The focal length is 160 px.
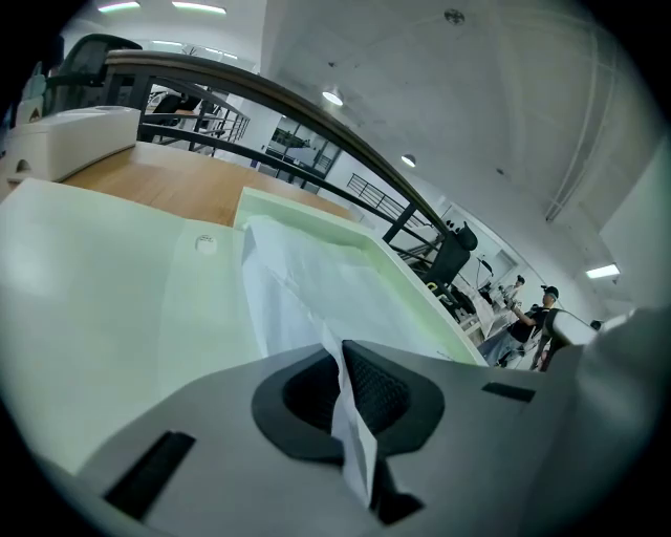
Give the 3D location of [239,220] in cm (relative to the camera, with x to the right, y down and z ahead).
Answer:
(-11.3, -5.4, 16.3)

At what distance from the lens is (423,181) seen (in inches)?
184.79

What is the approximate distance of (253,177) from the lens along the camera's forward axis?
33.5 cm

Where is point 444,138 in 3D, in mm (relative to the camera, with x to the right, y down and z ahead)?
(2805, -3382, 3026)

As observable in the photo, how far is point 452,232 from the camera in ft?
3.79

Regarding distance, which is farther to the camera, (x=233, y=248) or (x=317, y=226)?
(x=317, y=226)

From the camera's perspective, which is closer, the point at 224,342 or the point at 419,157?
the point at 224,342

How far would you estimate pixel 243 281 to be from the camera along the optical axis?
0.13m

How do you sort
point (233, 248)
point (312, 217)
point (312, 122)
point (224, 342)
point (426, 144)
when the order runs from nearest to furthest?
point (224, 342), point (233, 248), point (312, 217), point (312, 122), point (426, 144)

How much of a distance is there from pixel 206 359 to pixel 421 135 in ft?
18.51

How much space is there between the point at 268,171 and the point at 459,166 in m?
6.49

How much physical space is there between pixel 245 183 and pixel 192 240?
239 mm

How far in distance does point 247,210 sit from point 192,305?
0.11m

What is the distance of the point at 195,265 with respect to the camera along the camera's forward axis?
0.360 ft

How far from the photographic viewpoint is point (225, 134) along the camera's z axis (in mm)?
2259

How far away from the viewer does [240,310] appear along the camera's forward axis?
0.364 ft

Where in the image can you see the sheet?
[305, 282]

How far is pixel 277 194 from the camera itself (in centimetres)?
33.9
